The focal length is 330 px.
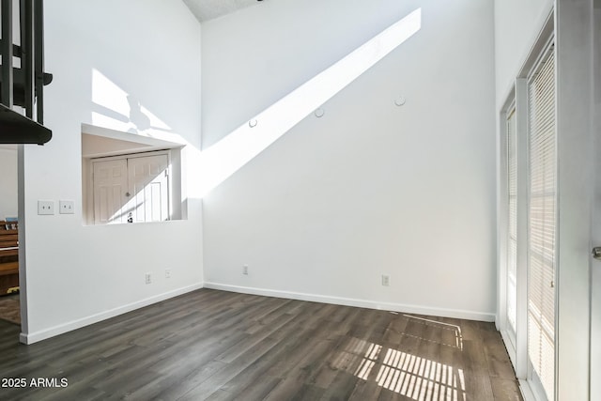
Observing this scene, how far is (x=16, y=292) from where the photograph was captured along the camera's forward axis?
14.2ft

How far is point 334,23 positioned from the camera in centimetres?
384

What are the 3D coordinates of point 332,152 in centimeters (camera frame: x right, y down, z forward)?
(38, -56, 379)

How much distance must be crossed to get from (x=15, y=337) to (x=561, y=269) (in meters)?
3.96

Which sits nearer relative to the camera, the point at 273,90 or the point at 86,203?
the point at 273,90

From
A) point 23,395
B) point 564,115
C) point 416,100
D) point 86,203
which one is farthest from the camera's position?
point 86,203

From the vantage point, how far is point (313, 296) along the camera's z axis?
3.90 metres

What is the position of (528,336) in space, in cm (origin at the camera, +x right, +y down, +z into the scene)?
(141, 84, 202)

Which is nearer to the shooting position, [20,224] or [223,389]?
[223,389]

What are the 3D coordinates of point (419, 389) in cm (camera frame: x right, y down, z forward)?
(74, 118, 203)

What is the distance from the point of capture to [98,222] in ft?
17.6

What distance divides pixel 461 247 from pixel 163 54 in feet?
13.6

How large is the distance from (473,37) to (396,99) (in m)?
0.90

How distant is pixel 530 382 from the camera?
6.54 ft

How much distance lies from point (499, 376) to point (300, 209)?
2483 mm

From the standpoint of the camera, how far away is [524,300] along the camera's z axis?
2.05m

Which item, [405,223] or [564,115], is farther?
[405,223]

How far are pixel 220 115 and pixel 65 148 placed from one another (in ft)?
6.49

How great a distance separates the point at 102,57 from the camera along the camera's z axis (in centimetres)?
336

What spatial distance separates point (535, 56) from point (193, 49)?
4.19m

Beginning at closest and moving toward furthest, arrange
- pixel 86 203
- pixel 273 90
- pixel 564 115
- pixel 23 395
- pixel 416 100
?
pixel 564 115, pixel 23 395, pixel 416 100, pixel 273 90, pixel 86 203

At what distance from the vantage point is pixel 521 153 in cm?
212

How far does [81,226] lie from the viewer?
3.13m
